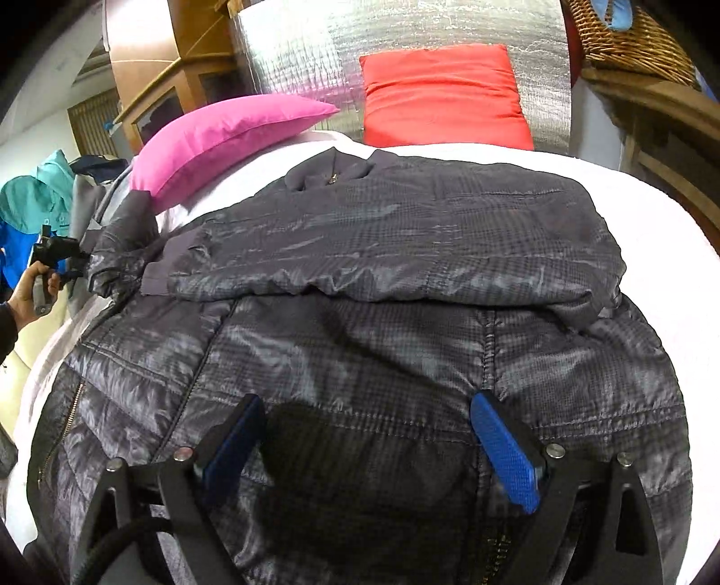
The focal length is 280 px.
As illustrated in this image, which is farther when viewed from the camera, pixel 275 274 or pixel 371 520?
pixel 275 274

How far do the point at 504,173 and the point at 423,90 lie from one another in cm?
46.7

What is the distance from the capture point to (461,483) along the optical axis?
81 millimetres

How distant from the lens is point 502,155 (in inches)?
14.06

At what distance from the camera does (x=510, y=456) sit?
0.07 m

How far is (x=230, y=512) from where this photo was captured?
8.1cm

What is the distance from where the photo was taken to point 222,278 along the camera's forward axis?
0.570ft

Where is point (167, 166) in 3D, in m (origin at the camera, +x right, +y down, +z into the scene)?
(-0.314, -0.241, 0.314)

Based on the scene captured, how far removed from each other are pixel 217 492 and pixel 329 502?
40 millimetres

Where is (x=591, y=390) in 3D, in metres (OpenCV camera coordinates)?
(0.097, 0.031, 0.086)

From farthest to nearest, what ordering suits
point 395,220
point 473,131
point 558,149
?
1. point 558,149
2. point 473,131
3. point 395,220

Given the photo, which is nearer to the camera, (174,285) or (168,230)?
(174,285)

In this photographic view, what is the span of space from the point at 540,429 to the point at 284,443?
0.10 m

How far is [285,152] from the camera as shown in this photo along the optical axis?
40.6cm

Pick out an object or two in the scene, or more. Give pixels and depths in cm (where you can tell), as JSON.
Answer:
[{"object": "white bed", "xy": [652, 234]}, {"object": "large dark grey quilted jacket", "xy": [405, 279], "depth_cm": 12.8}, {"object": "silver foil panel", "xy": [314, 59]}, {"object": "pink pillow", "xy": [216, 134], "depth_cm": 32.1}, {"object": "wicker basket", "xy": [630, 35]}, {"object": "red pillow", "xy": [441, 94], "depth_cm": 45.3}]

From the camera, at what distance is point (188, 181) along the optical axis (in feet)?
1.18

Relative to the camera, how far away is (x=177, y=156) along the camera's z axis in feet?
1.03

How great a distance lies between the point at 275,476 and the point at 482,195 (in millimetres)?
225
